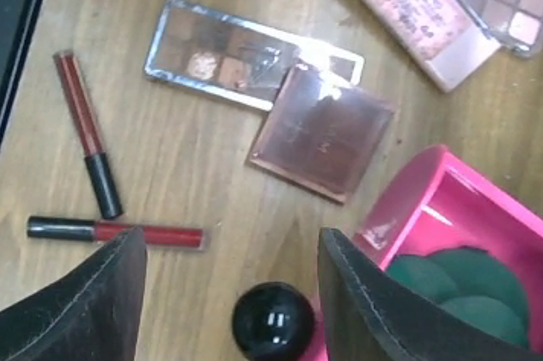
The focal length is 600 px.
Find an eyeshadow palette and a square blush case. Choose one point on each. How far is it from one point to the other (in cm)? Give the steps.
Eyeshadow palette: at (224, 55), depth ≈ 36.9 cm
Square blush case: at (319, 137), depth ≈ 35.9 cm
Gap in the image plane ≈ 7.7 cm
Depth gap = 36.9 - 35.9 = 1.0 cm
Distance = √(gap in the image plane² + depth gap²) = √(7.7² + 1.0²) = 7.8 cm
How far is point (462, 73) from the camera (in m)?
0.378
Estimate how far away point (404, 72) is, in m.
0.389
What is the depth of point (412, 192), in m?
0.212
